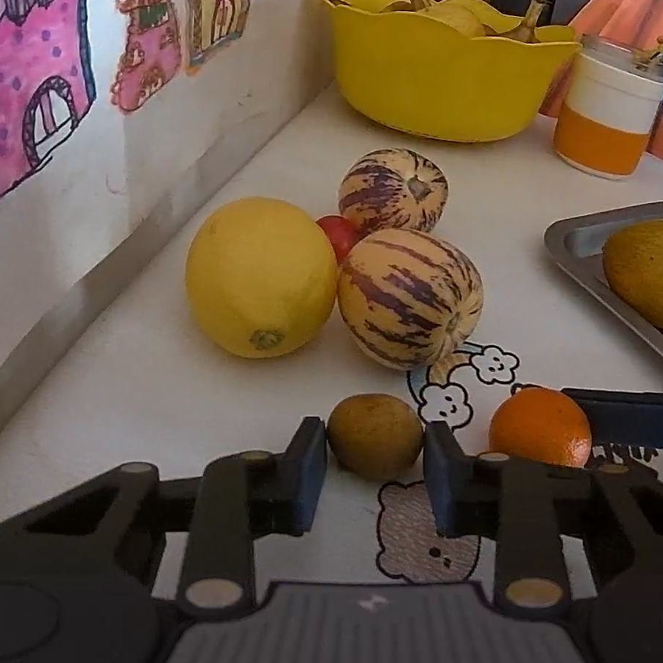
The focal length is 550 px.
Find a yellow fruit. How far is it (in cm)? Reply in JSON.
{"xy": [260, 266], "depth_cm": 17.3}
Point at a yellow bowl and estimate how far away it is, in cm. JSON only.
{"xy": [416, 76], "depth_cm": 34.7}
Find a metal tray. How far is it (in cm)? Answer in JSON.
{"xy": [575, 242], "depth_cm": 29.5}
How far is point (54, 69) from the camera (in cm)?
12.7
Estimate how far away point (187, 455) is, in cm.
15.4
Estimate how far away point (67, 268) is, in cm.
15.5
